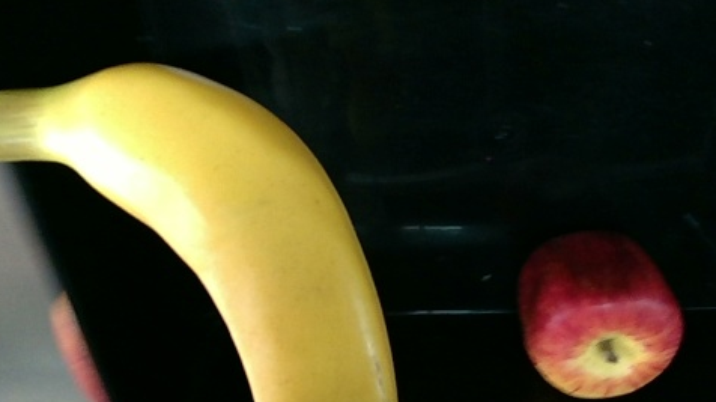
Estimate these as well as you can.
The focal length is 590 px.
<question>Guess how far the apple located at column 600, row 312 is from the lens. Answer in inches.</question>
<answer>9.7in.</answer>
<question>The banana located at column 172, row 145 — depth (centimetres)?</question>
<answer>11.0cm.</answer>
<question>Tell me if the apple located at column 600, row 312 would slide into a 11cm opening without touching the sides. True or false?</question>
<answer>True.</answer>
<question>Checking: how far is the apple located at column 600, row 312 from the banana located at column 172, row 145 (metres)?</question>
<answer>0.198m.</answer>
